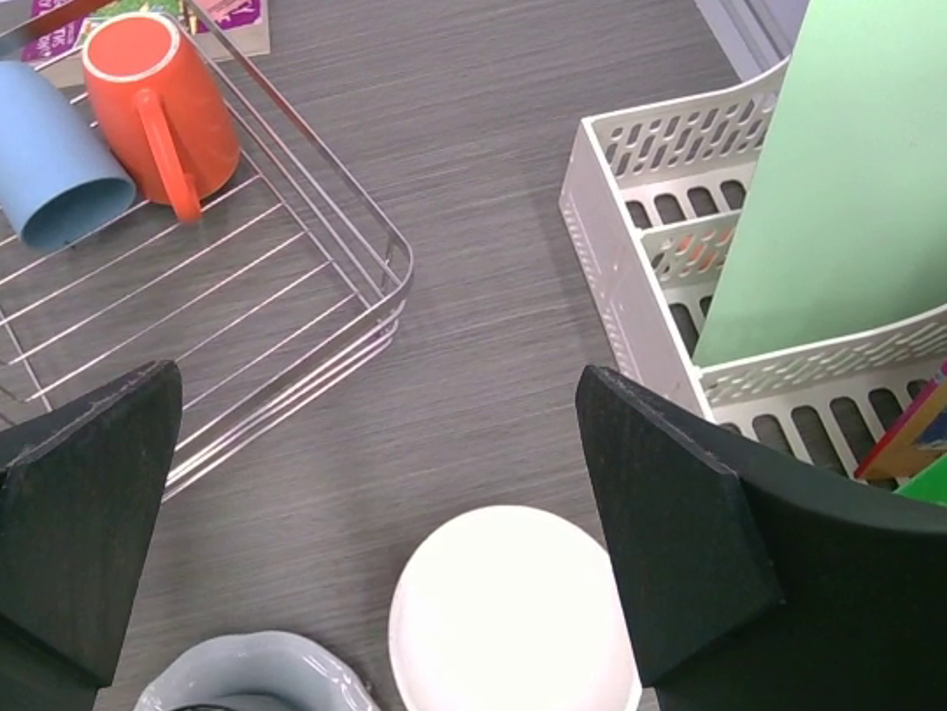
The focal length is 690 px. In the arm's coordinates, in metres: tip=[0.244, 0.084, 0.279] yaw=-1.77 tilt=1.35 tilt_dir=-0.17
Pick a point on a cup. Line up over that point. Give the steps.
Cup: at (37, 153)
Going straight down, the gripper lands at: (433, 534)
Error right in the image ≈ -0.227 m
Error up in the image ≈ 0.208 m
Image right, in the arm's axes = (cos(yaw), sin(yaw)) = (cos(-1.77), sin(-1.77)) = (-0.198, -0.980)
Image up, in the arm's axes = (-sin(yaw), cos(yaw)) = (0.980, -0.198)
Move = error right × image right + error up × image up = -0.227 × (-0.198, -0.980) + 0.208 × (0.980, -0.198) = (0.249, 0.181) m
New position = tip + move = (0.244, 0.084) + (0.249, 0.181) = (0.493, 0.265) m
Distance to move = √(0.249² + 0.181²) = 0.308 m
Lined up already (within 0.02 m)? 0.308 ≥ 0.02, so no
